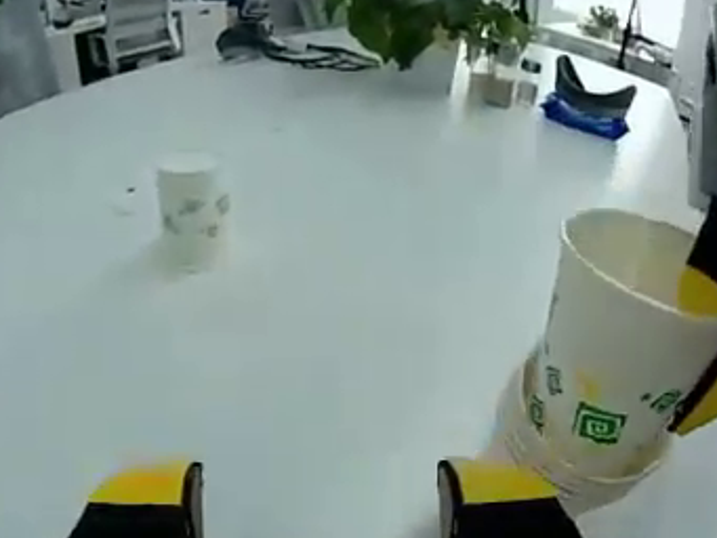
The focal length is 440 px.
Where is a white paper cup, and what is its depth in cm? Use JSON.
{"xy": [192, 196], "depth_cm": 32.4}
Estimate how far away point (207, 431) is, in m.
0.24
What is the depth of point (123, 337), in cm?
29.3
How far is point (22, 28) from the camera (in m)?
0.86
